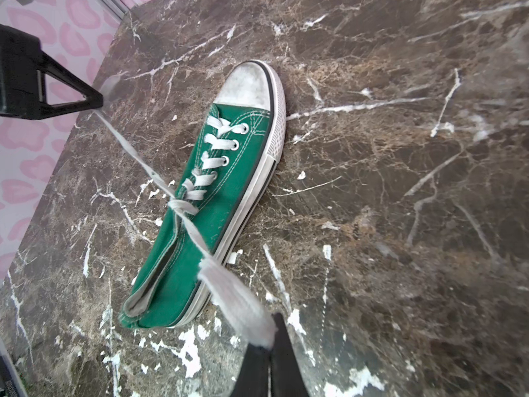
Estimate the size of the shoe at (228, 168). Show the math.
Real size ≈ 24.4 cm
Endpoints: (160, 326), (272, 69)
Apparent size = √((272 - 160)² + (326 - 69)²) = 280 px
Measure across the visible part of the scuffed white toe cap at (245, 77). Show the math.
Real size ≈ 4.6 cm
Endpoints: (242, 106), (247, 61)
Apparent size = √((247 - 242)² + (106 - 61)²) = 45 px
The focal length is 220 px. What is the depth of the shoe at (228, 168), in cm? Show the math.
Depth = focal length · real size / apparent size = 220 · 24.4 / 280 = 19.2 cm
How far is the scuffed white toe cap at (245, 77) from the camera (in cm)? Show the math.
Depth = focal length · real size / apparent size = 220 · 4.6 / 45 = 22.5 cm
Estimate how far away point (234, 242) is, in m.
0.217
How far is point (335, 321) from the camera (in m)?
0.163
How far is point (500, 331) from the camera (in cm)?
12.4
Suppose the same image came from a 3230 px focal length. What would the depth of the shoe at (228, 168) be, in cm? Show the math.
Depth = focal length · real size / apparent size = 3230 · 24.4 / 280 = 281.5 cm
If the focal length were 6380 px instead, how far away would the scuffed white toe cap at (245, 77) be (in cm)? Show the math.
Depth = focal length · real size / apparent size = 6380 · 4.6 / 45 = 652.2 cm
